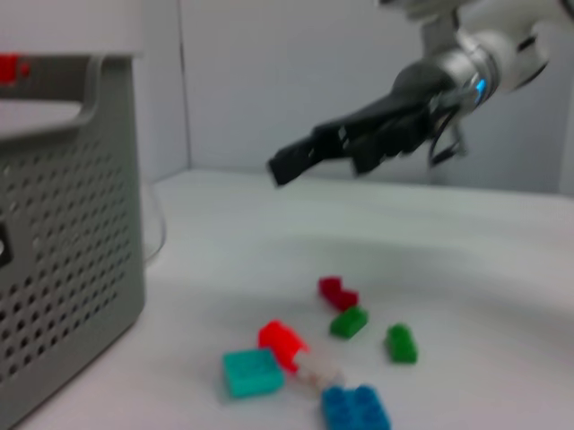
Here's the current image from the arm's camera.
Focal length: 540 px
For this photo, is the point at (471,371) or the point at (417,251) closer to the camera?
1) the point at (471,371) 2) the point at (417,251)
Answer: 1
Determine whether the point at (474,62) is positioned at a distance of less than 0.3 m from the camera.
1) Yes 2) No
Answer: 2
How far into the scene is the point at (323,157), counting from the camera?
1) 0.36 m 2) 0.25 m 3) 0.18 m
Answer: 1
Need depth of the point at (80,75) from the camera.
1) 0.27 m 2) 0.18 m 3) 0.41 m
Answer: 3
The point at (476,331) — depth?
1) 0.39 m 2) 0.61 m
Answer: 1
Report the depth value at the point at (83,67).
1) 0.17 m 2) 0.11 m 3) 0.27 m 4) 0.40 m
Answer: 4
